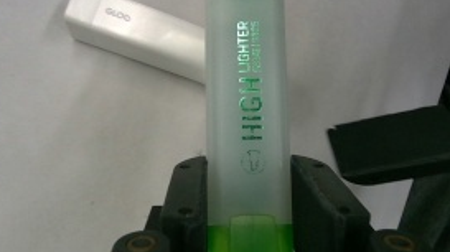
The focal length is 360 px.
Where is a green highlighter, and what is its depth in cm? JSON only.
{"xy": [246, 102], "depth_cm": 8.6}
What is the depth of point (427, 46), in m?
0.210
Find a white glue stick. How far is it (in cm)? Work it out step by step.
Location: (135, 33)
Endpoints: (130, 58), (149, 7)
Size in pixels = √((149 − 130)² + (58 − 7)²) = 54 px
True size ≈ 2.4 cm
Distance from the camera = focal length × true size / size in pixels = 360 × 2.4 / 54 = 16.0 cm
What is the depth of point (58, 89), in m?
0.162
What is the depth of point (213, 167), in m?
0.087
